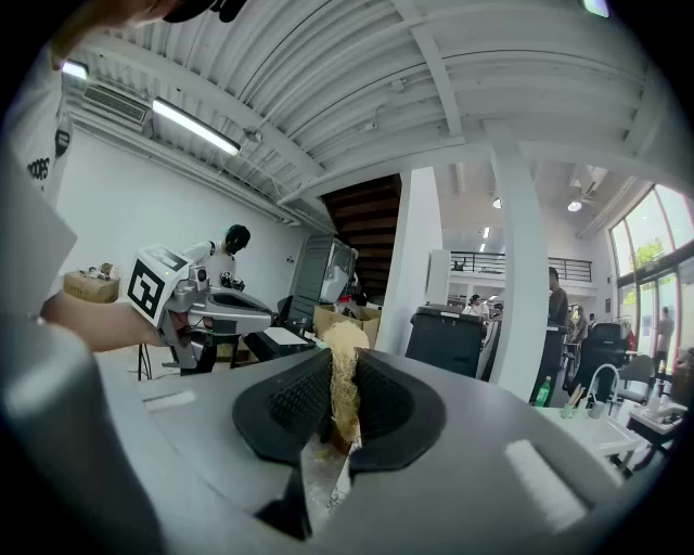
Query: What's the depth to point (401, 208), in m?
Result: 1.419 m, roughly.
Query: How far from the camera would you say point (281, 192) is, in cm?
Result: Somewhere near 273.3 cm.
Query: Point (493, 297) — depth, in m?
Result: The depth is 4.278 m.
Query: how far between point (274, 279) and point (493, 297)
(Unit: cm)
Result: They're about 650.0 cm apart.
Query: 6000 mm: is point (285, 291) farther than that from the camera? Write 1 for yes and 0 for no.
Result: 0
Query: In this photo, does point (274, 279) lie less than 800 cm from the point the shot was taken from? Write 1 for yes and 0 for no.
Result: 1
